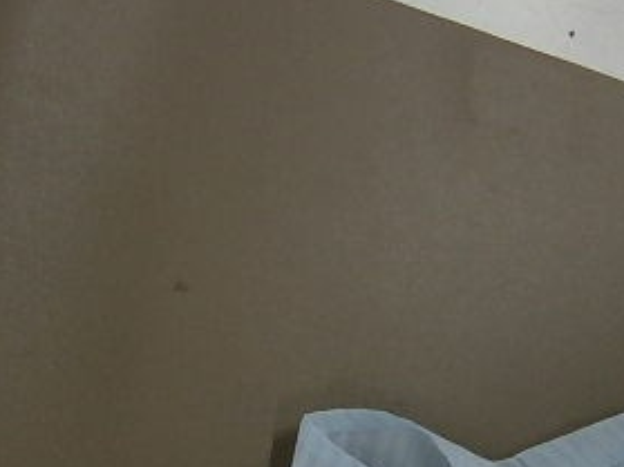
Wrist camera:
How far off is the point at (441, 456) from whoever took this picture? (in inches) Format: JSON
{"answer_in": 11.6}
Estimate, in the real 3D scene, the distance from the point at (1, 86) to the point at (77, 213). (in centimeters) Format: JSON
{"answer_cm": 4.2}
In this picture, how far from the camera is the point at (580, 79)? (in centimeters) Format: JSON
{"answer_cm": 36.5}
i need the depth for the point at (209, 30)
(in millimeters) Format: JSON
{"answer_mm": 322}
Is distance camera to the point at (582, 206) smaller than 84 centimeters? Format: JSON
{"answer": true}
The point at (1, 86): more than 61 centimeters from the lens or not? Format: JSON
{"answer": false}
